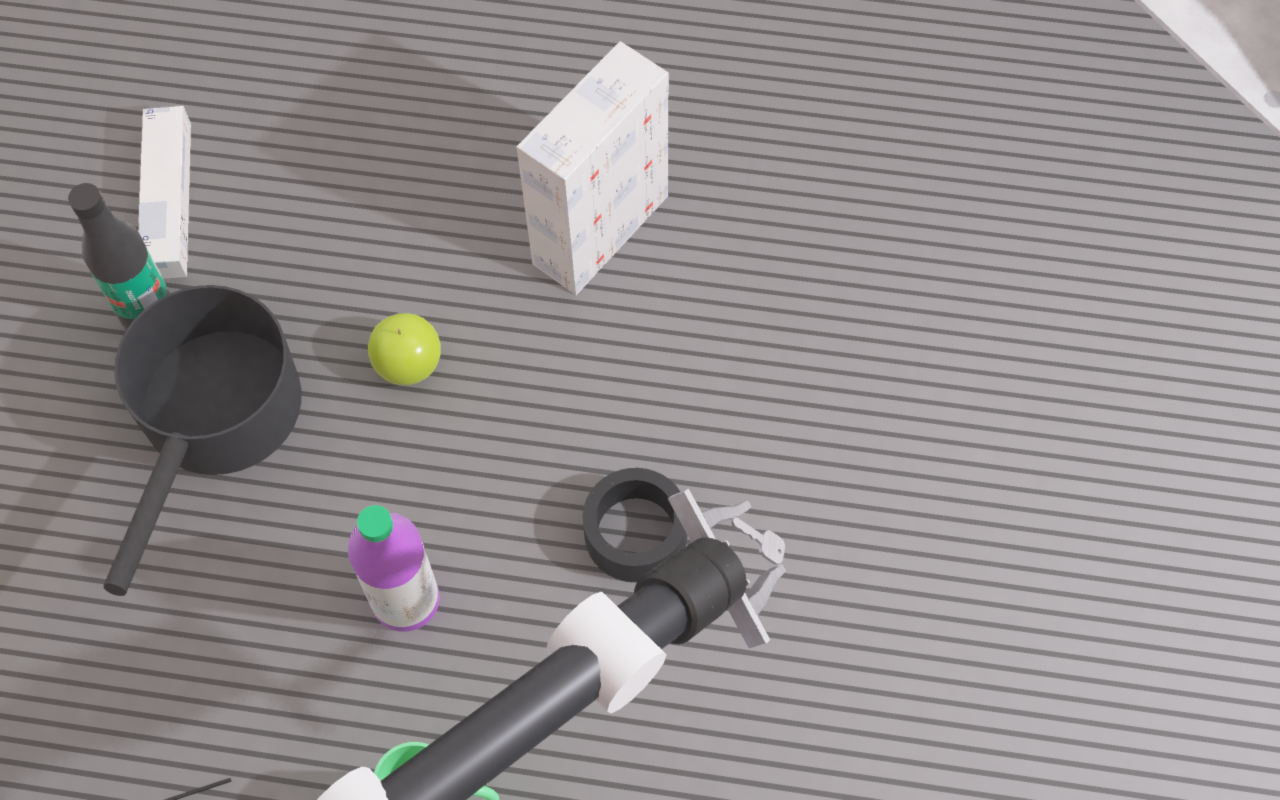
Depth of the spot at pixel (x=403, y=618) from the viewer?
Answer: 1.72 m
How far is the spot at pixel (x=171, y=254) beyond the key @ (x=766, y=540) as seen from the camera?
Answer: 0.44 m
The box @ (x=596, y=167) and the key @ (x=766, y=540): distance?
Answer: 0.47 m
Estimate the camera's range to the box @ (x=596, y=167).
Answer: 1.75 m
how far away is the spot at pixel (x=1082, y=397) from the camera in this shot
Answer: 1.86 m
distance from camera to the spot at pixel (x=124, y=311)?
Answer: 1.85 m
